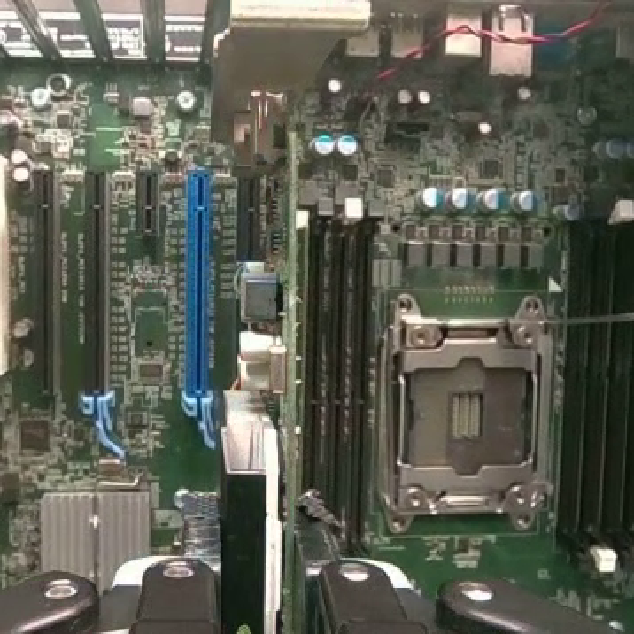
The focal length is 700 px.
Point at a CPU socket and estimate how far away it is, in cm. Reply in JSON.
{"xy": [464, 383], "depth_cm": 29.6}
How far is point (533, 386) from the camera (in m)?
0.296
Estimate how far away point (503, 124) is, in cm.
29.3
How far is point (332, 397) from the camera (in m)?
0.292
